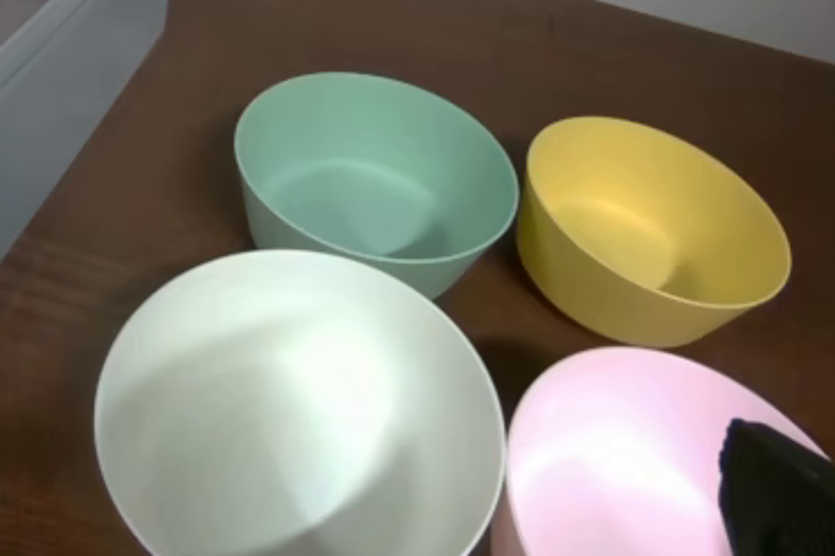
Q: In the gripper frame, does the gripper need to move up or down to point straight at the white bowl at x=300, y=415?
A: Go down.
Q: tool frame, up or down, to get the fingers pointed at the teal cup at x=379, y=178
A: Go down.
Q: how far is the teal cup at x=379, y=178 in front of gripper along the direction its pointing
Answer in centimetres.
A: 26.4 centimetres.
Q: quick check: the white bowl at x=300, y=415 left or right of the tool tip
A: I'm going with left.
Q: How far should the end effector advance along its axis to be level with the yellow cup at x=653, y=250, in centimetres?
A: Around 25.6 centimetres forward.
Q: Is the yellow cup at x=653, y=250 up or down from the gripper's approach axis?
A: Move down.
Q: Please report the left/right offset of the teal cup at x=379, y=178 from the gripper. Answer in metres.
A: 0.020 metres to the right, approximately.
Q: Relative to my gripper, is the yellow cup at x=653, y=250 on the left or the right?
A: My answer: right.
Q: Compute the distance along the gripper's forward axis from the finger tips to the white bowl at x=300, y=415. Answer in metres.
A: Around 0.133 metres forward.
